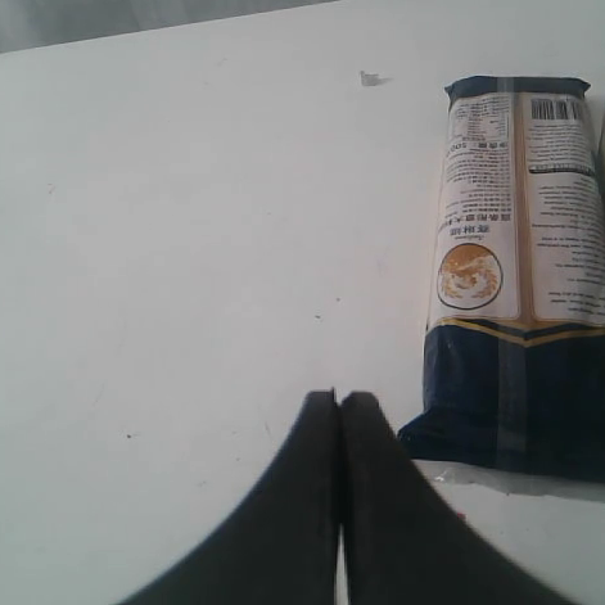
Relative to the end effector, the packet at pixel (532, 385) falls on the right.
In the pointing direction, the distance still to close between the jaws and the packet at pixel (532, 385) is 10.9 cm.
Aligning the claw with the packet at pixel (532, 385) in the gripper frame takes 7.4 cm to the right and 5.4 cm down.
